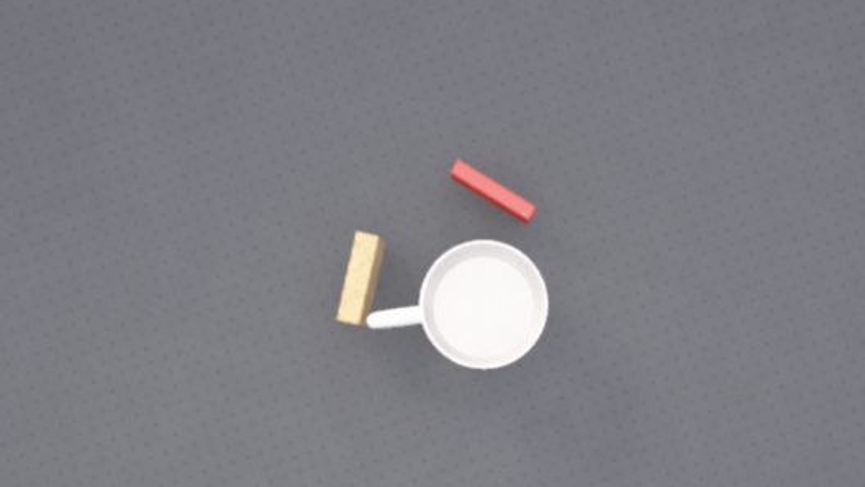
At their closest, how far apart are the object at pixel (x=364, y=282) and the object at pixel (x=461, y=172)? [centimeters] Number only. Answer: 7
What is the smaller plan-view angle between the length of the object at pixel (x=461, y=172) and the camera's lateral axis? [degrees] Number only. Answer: 32
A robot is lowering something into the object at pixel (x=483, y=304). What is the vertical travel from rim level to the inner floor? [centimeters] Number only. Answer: 6
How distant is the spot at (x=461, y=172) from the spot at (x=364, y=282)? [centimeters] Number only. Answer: 10
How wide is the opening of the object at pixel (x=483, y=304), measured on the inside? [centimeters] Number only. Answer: 8
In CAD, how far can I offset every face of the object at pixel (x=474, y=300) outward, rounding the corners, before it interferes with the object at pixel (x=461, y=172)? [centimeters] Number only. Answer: 3
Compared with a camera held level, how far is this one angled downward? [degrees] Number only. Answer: 83
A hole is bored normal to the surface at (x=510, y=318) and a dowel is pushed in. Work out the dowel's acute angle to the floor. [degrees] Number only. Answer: 90
